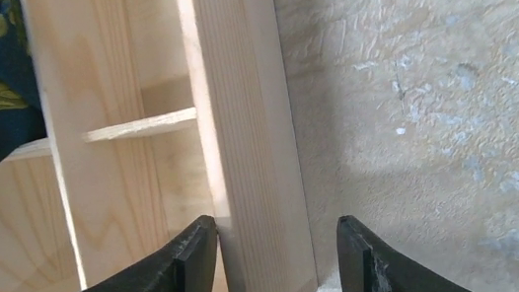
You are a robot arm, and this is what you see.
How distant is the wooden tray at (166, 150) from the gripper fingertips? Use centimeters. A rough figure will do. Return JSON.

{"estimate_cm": 8}

